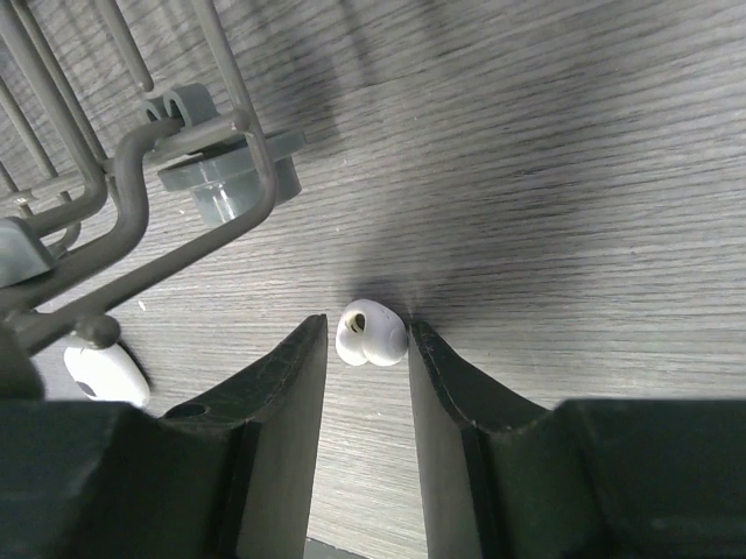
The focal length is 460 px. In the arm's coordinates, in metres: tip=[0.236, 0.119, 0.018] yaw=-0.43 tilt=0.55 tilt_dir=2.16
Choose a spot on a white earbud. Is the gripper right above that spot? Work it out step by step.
White earbud: at (371, 334)
Spot straight below the gripper: (366, 333)
Offset right in the image ~ 0.003 m
Offset up in the image ~ 0.003 m
Image right, in the arm's axes = (cos(yaw), sin(yaw)) = (cos(-0.43), sin(-0.43)) = (0.909, -0.417)
Image up, in the arm's axes = (-sin(yaw), cos(yaw)) = (0.417, 0.909)
Move = offset right * image right + offset up * image up = 0.003 * (0.909, -0.417) + 0.003 * (0.417, 0.909) = (0.004, 0.001) m
New position = tip + move = (0.236, 0.119) + (0.004, 0.001) = (0.240, 0.120) m
Distance to move = sqrt(0.004**2 + 0.001**2) = 0.004 m
Lined up (within 0.02 m)? 0.004 < 0.02, so yes
